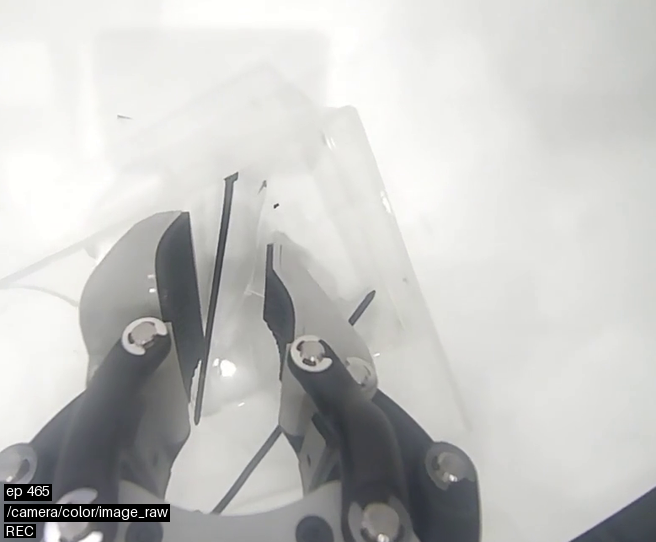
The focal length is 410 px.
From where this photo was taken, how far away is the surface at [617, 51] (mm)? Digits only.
126
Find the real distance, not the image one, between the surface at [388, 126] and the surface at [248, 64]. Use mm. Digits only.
45
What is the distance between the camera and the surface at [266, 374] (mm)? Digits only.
153
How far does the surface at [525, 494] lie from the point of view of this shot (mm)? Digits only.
195
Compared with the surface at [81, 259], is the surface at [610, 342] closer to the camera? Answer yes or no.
No
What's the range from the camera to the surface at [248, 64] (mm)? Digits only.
111
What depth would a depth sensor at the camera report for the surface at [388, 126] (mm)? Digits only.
124
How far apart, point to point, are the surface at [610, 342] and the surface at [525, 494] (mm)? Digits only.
78
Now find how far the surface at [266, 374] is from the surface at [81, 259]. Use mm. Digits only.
80
